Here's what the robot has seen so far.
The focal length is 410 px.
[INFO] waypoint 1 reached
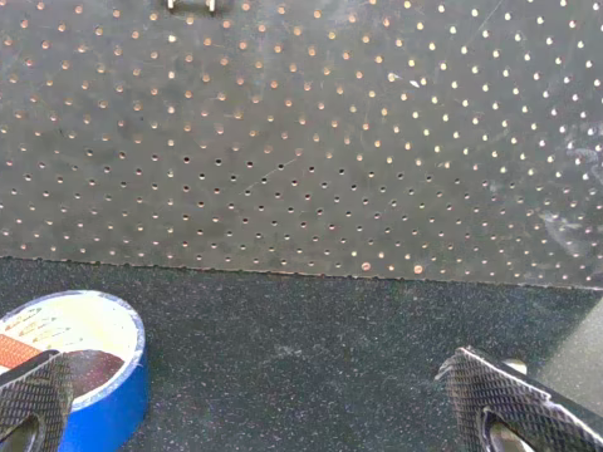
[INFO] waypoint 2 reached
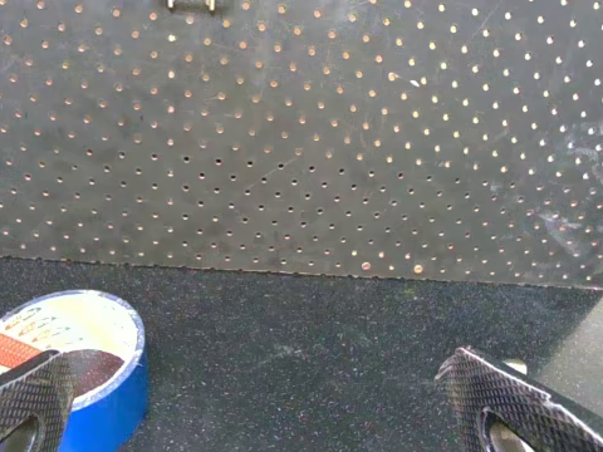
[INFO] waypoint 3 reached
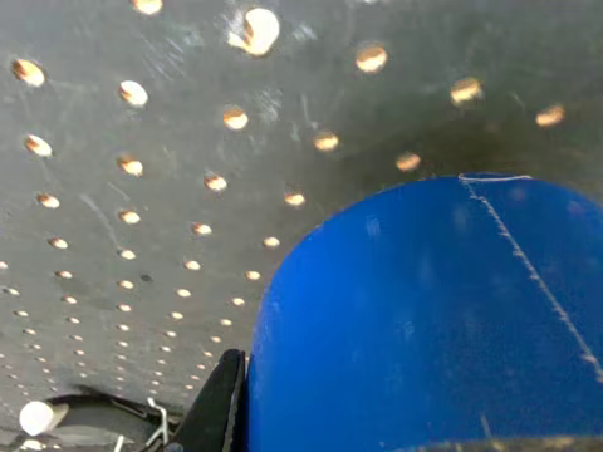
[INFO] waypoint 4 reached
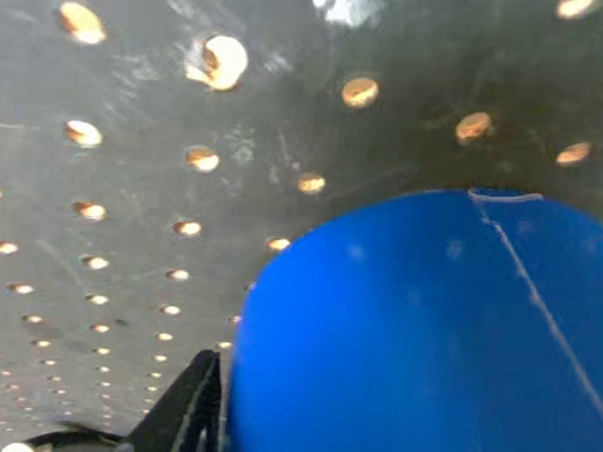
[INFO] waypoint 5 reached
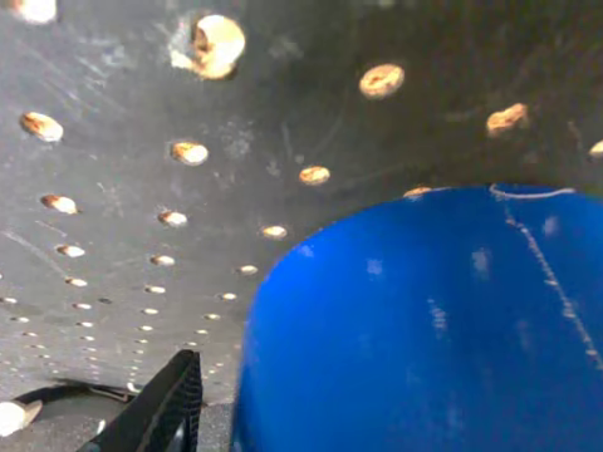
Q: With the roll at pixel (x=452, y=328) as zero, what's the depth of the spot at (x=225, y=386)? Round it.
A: The depth of the spot at (x=225, y=386) exceeds that of the roll at pixel (x=452, y=328) by 23 cm.
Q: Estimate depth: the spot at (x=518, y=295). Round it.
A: The spot at (x=518, y=295) sits 7 cm from the camera.
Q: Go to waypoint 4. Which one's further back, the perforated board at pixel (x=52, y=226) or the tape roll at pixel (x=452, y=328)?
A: Of the two, the perforated board at pixel (x=52, y=226) and the tape roll at pixel (x=452, y=328), the farther is the perforated board.
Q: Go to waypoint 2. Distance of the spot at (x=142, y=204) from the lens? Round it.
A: The distance between the camera and the spot at (x=142, y=204) comes out to 33 cm.
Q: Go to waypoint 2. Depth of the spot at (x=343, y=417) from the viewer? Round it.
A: The depth at the spot at (x=343, y=417) is 26 cm.
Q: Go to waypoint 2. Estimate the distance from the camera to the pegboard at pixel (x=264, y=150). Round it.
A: The distance between the camera and the pegboard at pixel (x=264, y=150) comes out to 32 cm.
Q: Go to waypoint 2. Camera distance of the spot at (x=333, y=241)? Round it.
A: Judging by eye, the spot at (x=333, y=241) is 37 cm from the camera.
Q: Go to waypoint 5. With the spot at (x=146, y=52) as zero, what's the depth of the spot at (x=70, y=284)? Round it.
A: Taking the spot at (x=146, y=52) as the reference, the spot at (x=70, y=284) is farther away by 8 cm.
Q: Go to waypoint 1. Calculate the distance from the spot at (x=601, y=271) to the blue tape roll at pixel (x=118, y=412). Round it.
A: The distance from the spot at (x=601, y=271) to the blue tape roll at pixel (x=118, y=412) is 43 cm.
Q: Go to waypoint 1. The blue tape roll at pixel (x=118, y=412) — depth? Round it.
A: Along the camera's viewing axis, the blue tape roll at pixel (x=118, y=412) is 21 cm out.
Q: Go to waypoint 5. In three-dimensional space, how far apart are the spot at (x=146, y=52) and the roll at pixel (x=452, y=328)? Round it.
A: The distance from the spot at (x=146, y=52) to the roll at pixel (x=452, y=328) is 7 cm.
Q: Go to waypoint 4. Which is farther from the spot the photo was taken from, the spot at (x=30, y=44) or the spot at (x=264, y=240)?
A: Between the spot at (x=264, y=240) and the spot at (x=30, y=44), the one that lies farther from the camera is the spot at (x=264, y=240).
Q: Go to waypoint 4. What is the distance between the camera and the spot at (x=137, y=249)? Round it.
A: From where the picture was taken, the spot at (x=137, y=249) is about 10 cm away.
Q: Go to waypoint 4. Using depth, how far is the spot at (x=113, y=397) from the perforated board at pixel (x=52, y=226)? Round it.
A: The direct distance between the spot at (x=113, y=397) and the perforated board at pixel (x=52, y=226) works out to 14 cm.
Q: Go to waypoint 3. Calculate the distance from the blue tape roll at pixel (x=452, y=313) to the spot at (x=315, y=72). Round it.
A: The blue tape roll at pixel (x=452, y=313) and the spot at (x=315, y=72) sit about 5 cm from each other.
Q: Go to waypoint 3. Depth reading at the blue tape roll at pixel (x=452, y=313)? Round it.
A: The camera is separated from the blue tape roll at pixel (x=452, y=313) by 6 cm.
